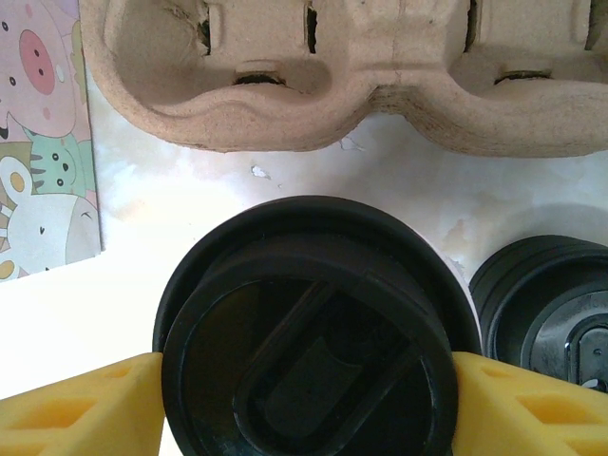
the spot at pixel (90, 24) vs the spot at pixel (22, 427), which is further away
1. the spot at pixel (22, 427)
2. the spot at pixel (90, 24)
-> 2. the spot at pixel (90, 24)
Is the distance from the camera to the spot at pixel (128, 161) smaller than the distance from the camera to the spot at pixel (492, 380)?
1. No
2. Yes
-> 1. No
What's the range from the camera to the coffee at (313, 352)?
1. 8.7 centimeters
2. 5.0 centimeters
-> 1. 8.7 centimeters
